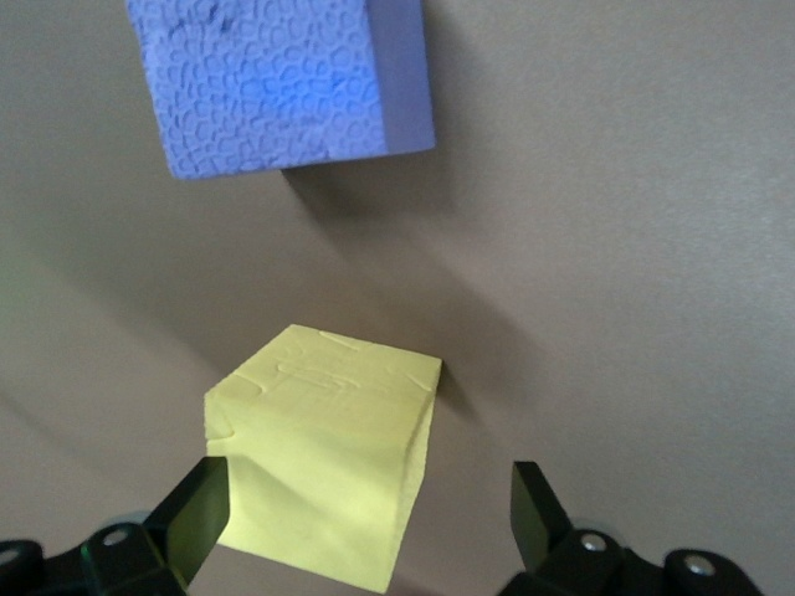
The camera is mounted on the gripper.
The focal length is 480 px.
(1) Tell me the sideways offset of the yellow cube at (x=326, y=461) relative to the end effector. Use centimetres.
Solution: 1.1 centimeters to the left
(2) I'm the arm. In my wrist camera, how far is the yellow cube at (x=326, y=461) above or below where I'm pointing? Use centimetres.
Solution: 1.9 centimeters up
